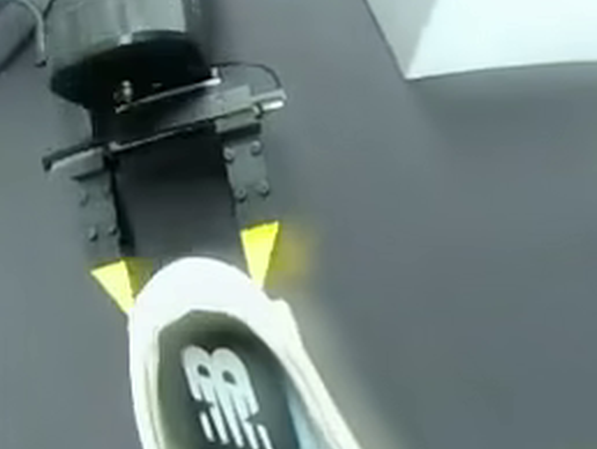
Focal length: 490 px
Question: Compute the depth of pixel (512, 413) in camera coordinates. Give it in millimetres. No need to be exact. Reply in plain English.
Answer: I'd say 256 mm.

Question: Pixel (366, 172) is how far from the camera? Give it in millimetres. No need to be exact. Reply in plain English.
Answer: Estimated at 301 mm.

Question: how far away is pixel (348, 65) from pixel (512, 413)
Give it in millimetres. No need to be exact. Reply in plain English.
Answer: It's about 252 mm.

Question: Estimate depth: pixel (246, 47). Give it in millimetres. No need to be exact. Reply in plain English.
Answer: Approximately 332 mm.

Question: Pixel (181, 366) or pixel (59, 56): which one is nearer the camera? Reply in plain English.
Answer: Should be pixel (59, 56).

